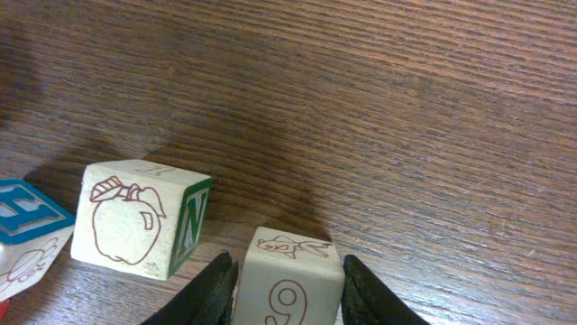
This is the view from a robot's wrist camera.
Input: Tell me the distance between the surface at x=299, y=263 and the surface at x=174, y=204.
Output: My estimate is 40mm.
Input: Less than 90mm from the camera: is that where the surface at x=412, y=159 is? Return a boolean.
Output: false
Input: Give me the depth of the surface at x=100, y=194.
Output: 86mm.
